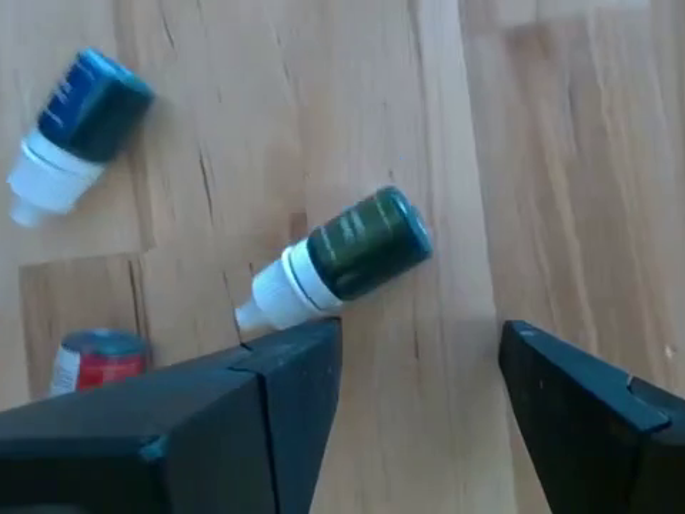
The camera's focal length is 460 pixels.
> camera to the point at [651, 407] distance pls
I need it in inches.
2.4
> Which is further into the scene, the point at [617, 50] or the point at [240, 32]?
point at [240, 32]
> Give me the range from the camera to the point at [373, 160]. I need it in inches.
4.6
